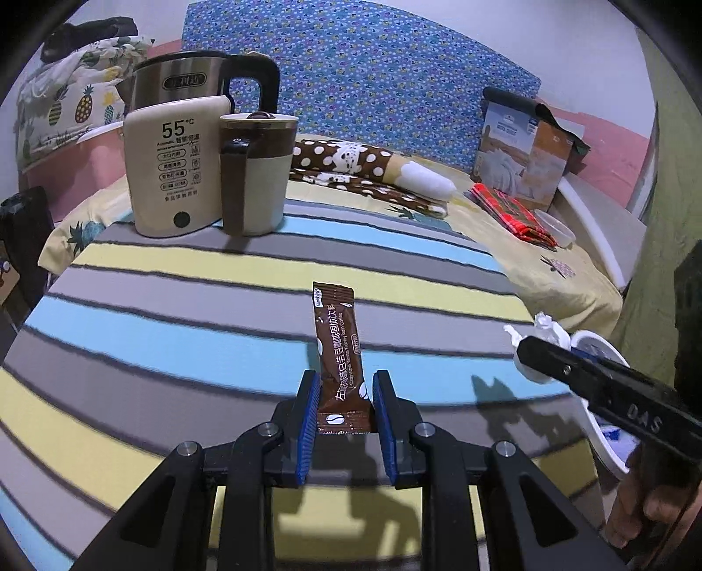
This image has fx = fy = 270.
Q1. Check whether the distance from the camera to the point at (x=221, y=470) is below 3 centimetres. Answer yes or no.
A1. no

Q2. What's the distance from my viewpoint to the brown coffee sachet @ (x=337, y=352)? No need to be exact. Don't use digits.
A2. thirteen centimetres

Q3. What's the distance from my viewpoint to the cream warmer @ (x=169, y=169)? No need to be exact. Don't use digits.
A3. twenty-one centimetres

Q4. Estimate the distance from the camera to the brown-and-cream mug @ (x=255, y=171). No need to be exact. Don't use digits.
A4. twenty-three centimetres

